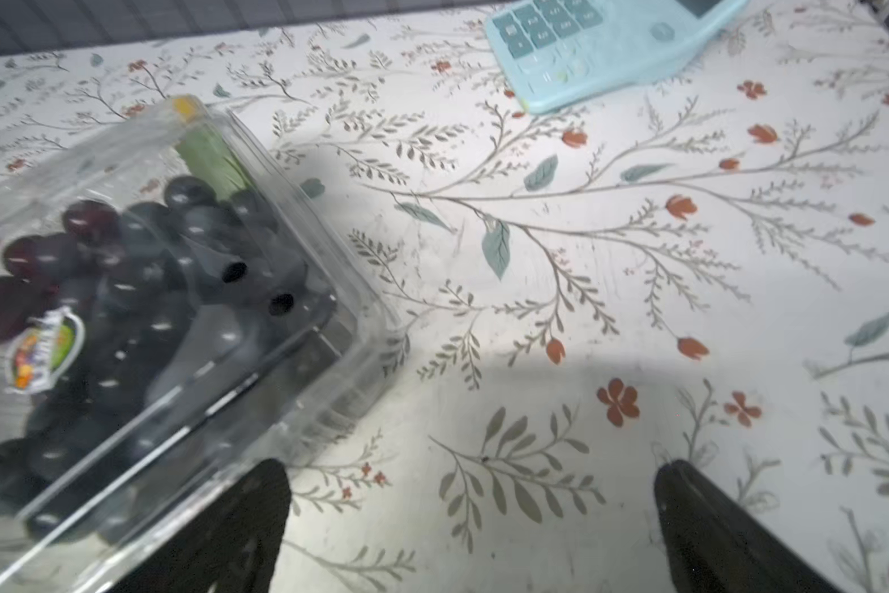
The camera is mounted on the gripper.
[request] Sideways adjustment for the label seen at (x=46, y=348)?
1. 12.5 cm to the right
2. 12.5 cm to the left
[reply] 2
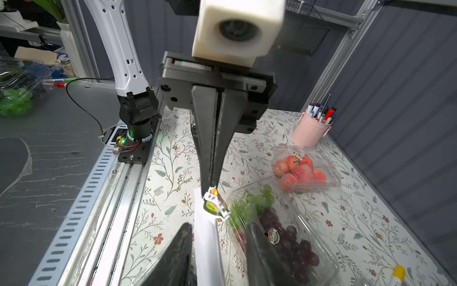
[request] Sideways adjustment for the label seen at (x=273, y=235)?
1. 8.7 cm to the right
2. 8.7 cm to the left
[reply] 1
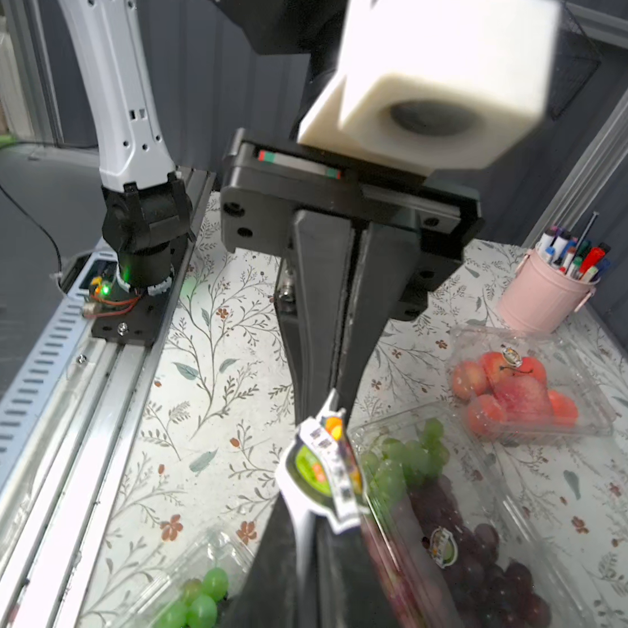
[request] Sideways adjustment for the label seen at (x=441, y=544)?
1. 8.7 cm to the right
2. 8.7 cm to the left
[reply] 1
